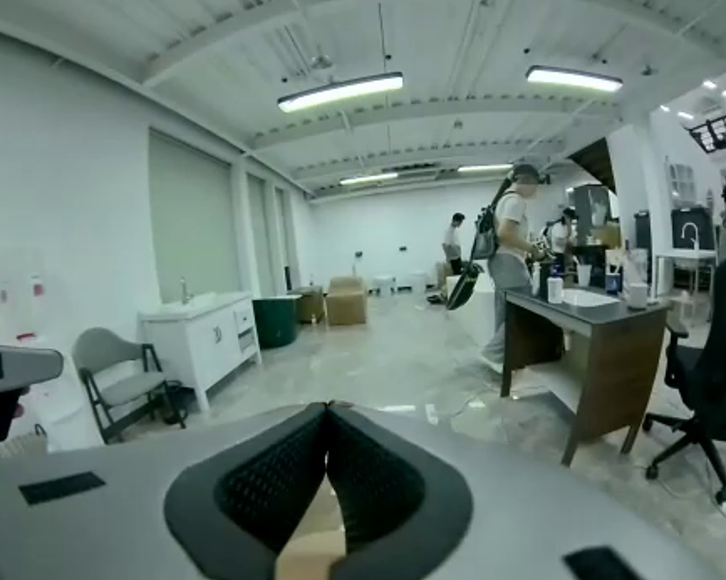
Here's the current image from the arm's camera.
[INFO] nearer of the spot at pixel (x=441, y=207) and the spot at pixel (x=191, y=138): the spot at pixel (x=191, y=138)
[INFO] direct distance the spot at pixel (x=547, y=342)–the spot at pixel (x=191, y=138): 12.4 feet
[INFO] distance from camera to the spot at pixel (x=223, y=326): 6.6 feet
[INFO] camera range to the spot at pixel (x=399, y=383): 6.7 feet
[INFO] the spot at pixel (x=309, y=225) camera range: 17.3 feet
